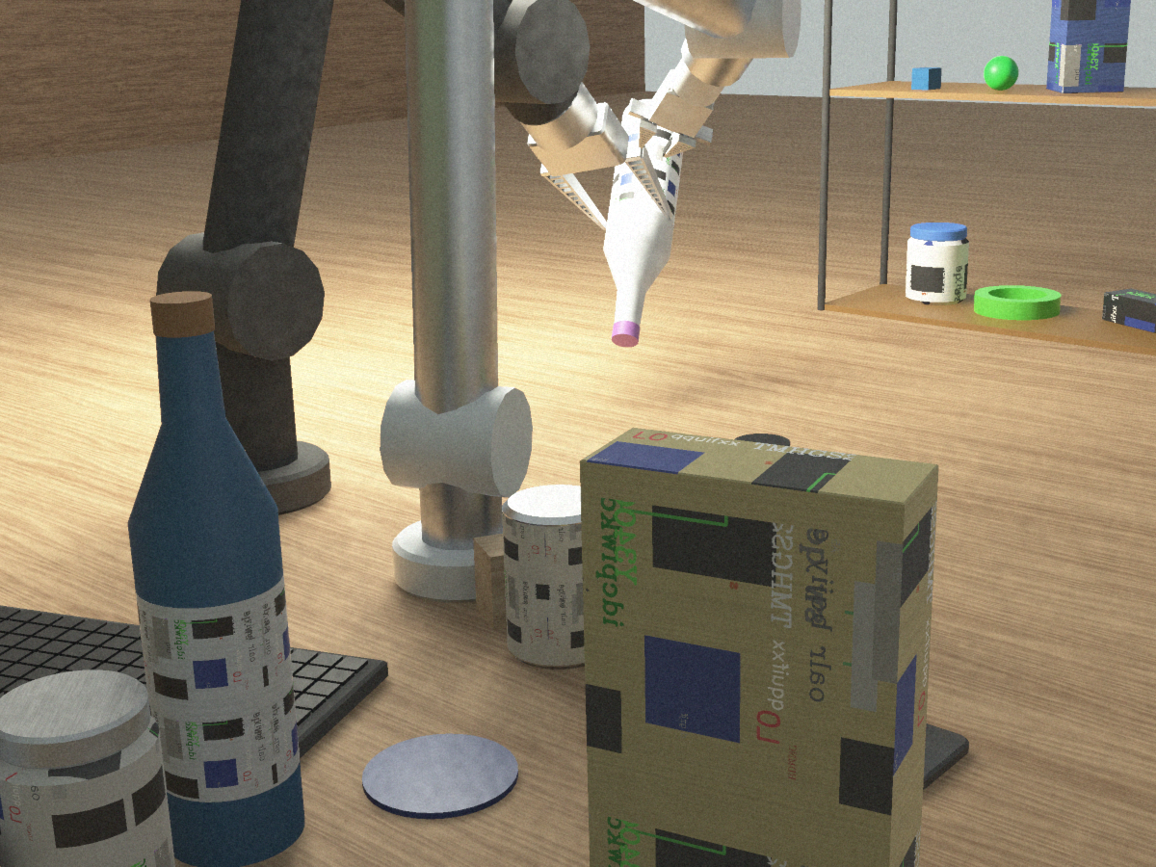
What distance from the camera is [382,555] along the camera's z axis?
122.0 centimetres

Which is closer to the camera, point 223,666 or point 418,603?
point 223,666

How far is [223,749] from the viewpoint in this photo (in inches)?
30.35

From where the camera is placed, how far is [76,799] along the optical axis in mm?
630

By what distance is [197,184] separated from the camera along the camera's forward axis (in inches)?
141.40

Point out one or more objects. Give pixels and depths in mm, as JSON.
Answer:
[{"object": "coaster", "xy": [439, 775], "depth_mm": 870}]

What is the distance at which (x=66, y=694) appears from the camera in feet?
2.17

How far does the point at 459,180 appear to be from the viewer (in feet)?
3.49

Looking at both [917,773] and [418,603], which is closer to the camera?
[917,773]

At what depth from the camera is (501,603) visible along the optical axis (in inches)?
42.17

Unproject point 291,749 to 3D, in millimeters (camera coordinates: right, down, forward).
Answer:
(-155, 171, 802)

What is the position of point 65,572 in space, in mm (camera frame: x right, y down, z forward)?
(-414, 112, 1201)

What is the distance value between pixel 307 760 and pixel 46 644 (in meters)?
0.25

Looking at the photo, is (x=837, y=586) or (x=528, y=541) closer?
(x=837, y=586)

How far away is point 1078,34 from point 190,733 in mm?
1460

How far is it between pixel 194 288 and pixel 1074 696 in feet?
2.57

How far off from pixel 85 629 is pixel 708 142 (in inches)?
31.54

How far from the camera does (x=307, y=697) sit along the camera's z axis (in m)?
0.94
